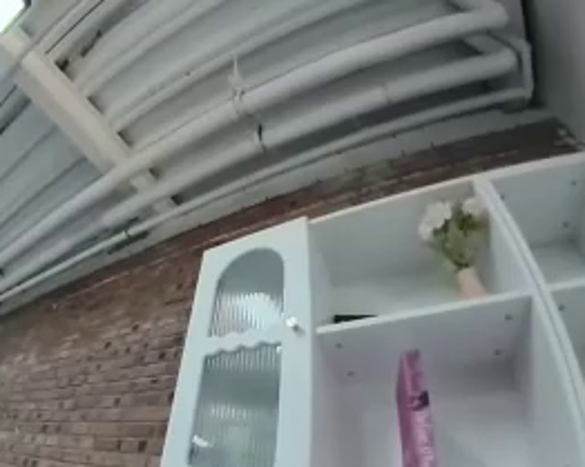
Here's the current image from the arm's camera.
What's the depth of the pink book at (414, 427) in this frame? Measure in cm. Answer in a sentence. Answer: That's 47.7 cm.
I need to know: is the point at (240, 412) nearer the camera than the point at (307, 309) is? Write 1 for yes and 0 for no. Answer: 1
Could you tell me how far apart the pink book at (414, 427) and the point at (307, 309) really are? Measure in cm. Tell me briefly. Answer: Roughly 30.5 cm in a straight line.
